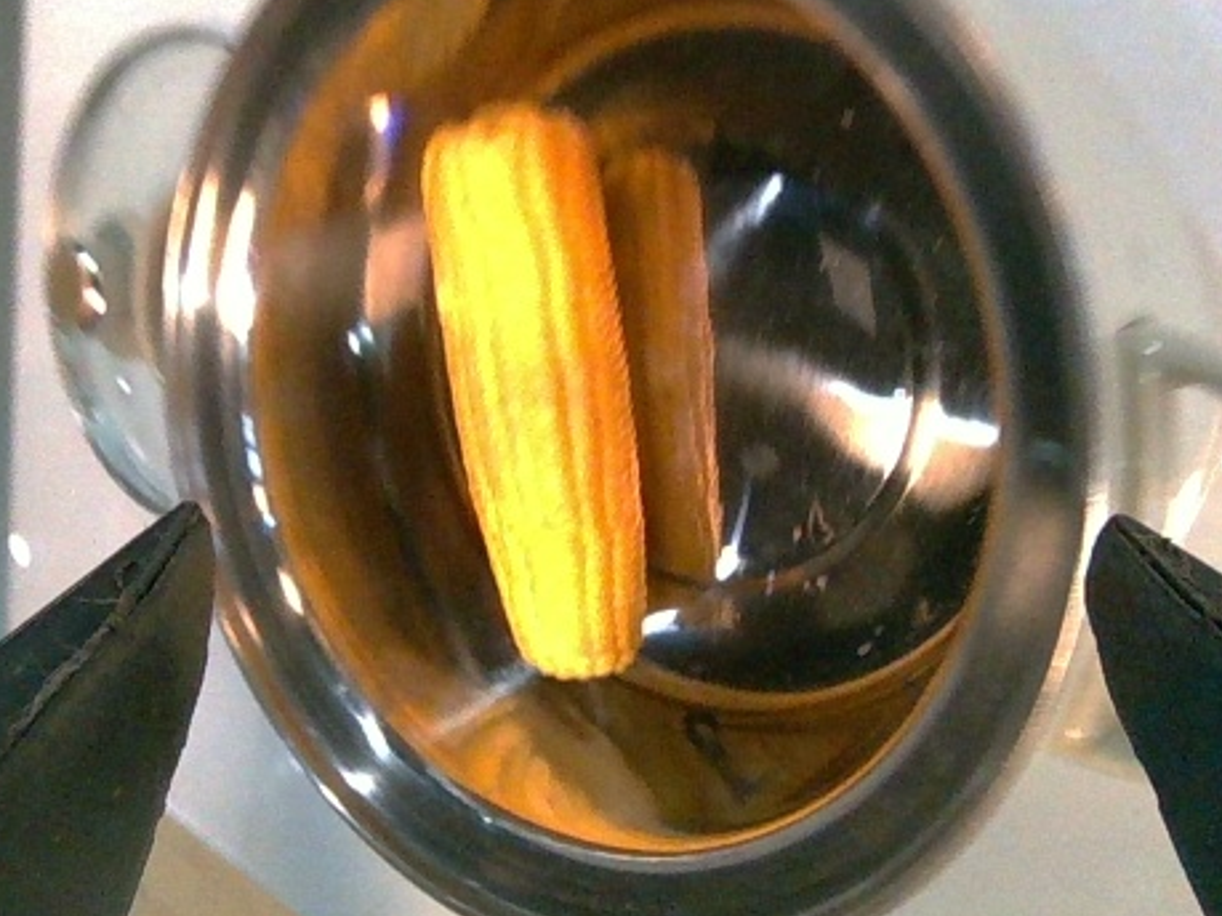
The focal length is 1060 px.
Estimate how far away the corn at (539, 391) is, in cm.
25.1
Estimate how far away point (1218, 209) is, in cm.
26.3
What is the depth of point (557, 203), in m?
0.24
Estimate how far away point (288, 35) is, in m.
0.27
